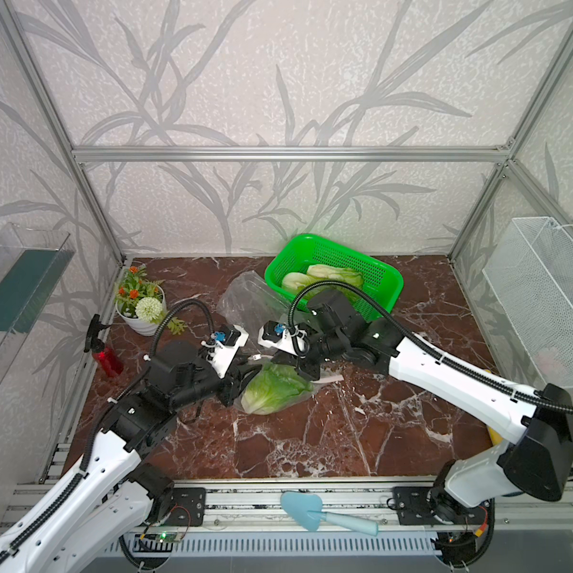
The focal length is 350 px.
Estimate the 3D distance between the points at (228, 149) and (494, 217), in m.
0.814
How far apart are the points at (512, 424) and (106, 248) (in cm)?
118.1
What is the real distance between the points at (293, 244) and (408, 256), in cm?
42.2
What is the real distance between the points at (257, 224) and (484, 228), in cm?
72.4
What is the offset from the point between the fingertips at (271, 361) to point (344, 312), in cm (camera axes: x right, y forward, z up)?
12.0, -15.5, 11.4
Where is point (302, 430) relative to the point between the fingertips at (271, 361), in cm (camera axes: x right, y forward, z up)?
7.6, 11.9, -19.5
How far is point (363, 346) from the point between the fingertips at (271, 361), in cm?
24.7
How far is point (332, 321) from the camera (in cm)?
59.4
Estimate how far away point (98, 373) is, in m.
0.950
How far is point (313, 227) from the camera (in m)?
1.187
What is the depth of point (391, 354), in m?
0.521
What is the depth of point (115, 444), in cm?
49.3
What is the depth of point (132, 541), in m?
0.715
